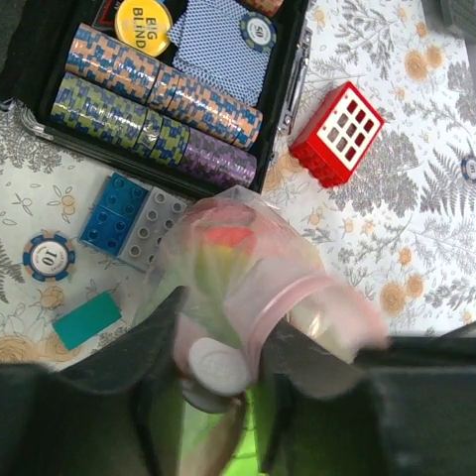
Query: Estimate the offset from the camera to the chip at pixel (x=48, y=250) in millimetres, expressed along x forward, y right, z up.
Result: (344, -143, -6)
